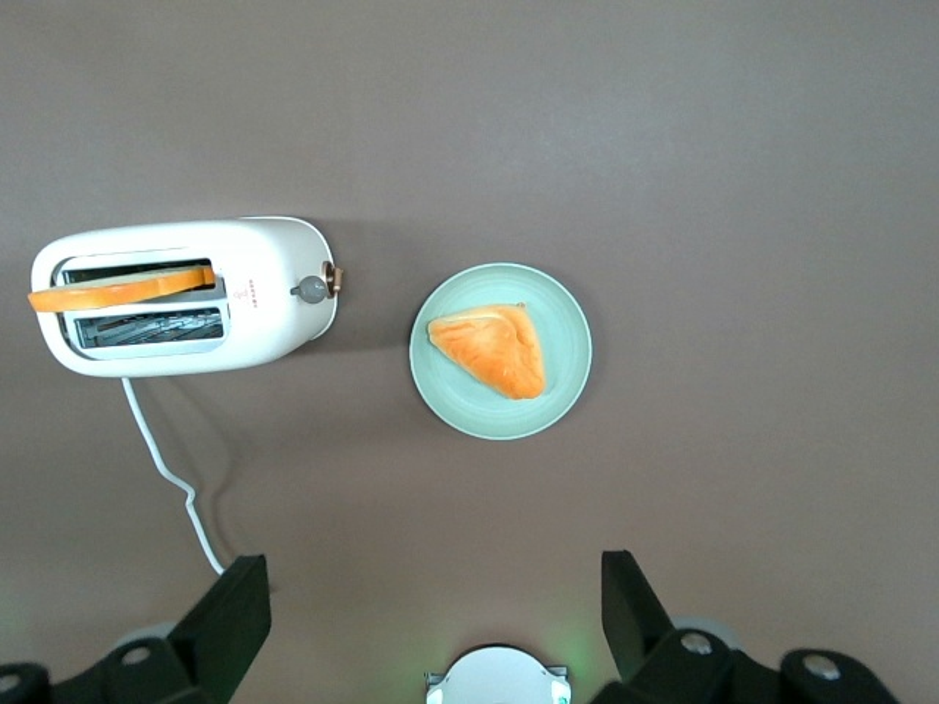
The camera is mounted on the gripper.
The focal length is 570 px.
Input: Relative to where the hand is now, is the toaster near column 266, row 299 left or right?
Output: left
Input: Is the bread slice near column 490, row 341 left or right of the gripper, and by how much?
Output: right: 2.3 centimeters
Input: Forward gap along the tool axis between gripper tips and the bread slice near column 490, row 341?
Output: 44.0 centimeters
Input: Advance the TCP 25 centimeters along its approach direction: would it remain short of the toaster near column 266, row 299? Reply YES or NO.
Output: YES
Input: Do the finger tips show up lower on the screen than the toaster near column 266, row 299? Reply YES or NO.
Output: YES
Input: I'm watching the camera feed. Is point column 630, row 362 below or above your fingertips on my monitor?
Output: above
